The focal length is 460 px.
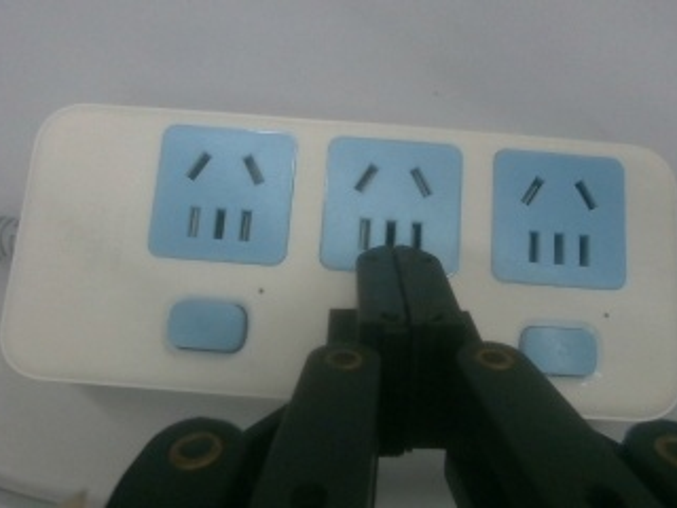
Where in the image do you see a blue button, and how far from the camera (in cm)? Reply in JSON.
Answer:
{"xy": [208, 324], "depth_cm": 10.4}

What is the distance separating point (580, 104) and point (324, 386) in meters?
0.14

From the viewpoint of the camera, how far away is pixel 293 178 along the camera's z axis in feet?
0.38

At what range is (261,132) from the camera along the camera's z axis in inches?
4.68

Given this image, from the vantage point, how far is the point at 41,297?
109 mm

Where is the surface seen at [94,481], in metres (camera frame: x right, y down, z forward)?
(-0.071, 0.066, 0.135)

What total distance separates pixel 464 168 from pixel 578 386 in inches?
2.30

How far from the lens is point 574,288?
0.11m

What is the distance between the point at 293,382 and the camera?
10.3 centimetres

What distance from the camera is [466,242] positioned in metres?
0.11

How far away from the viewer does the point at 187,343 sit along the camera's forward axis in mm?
103

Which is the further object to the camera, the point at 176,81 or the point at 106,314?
the point at 176,81

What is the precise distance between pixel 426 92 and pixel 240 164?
73mm

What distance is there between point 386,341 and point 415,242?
0.136 feet

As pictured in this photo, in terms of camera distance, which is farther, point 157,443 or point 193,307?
point 193,307

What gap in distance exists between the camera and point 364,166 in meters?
0.12

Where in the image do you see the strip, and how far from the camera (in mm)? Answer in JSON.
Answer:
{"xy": [94, 318], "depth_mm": 107}

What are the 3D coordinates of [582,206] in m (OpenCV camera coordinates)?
(0.061, -0.012, 0.113)
